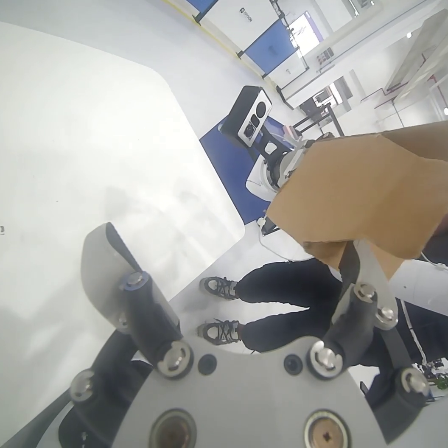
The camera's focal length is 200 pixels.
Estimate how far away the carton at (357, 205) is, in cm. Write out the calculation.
True span ≈ 9.3 cm
Edge pixels: (321, 261), (409, 127)
Span in pixels = √((409 - 321)² + (261 - 127)²) = 160 px
Depth = focal length · true span / span in pixels = 200 · 9.3 / 160 = 11.6 cm
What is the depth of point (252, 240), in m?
2.040
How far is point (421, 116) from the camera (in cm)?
568.6
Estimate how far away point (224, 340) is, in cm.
115.7
